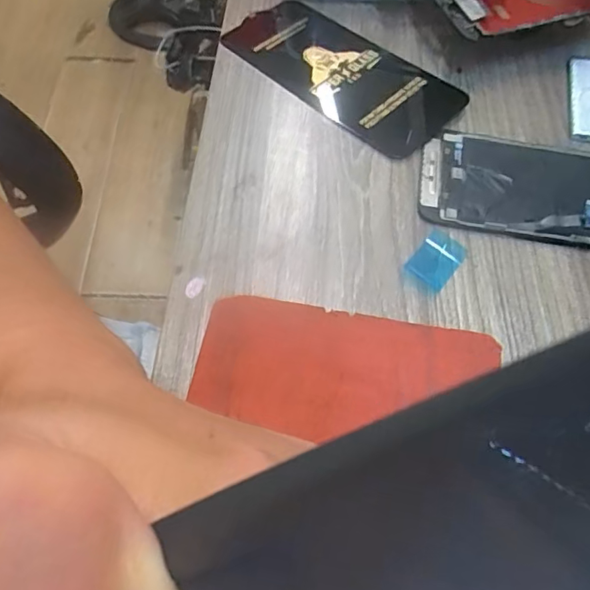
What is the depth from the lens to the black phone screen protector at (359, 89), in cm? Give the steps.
Opposite edges: (243, 20), (440, 133)
Actual size across the line of sight ≈ 14.6 cm
Apparent size = √((440 − 243)² + (133 − 20)²) = 227 px
Focal length ≈ 530 px
Depth = focal length × actual size ÷ apparent size = 530 × 14.6 ÷ 227 = 34.1 cm
